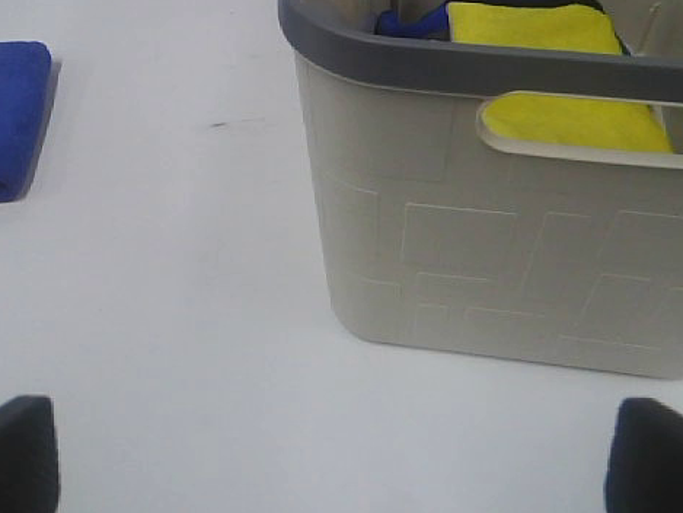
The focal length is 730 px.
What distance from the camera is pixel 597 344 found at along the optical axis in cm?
37.8

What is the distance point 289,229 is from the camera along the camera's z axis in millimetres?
475

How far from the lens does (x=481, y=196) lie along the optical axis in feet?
0.970

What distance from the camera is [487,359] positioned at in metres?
0.411

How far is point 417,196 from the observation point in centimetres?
30.1

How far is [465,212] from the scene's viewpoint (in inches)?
12.02

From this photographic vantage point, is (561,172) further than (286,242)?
No

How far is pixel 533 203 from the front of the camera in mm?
296

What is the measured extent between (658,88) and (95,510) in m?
0.312

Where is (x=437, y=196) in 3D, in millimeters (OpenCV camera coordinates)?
(39, -25, 299)

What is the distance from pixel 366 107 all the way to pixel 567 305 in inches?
6.06

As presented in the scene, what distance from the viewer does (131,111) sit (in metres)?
0.552

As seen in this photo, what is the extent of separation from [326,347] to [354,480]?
8.0 cm

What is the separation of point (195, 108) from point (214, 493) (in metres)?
0.302

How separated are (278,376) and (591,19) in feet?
1.059

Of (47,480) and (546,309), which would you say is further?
(546,309)

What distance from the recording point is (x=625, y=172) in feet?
0.906

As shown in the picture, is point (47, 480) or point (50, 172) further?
point (50, 172)

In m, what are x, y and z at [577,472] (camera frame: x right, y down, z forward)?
(0.119, 0.109, 0.370)

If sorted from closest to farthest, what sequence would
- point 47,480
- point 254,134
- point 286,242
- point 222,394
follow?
point 47,480, point 222,394, point 286,242, point 254,134

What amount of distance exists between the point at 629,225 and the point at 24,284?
1.144 feet

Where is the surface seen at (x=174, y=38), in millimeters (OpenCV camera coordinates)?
(-140, -182, 610)

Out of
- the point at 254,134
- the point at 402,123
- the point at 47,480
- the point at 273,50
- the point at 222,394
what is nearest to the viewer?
the point at 47,480
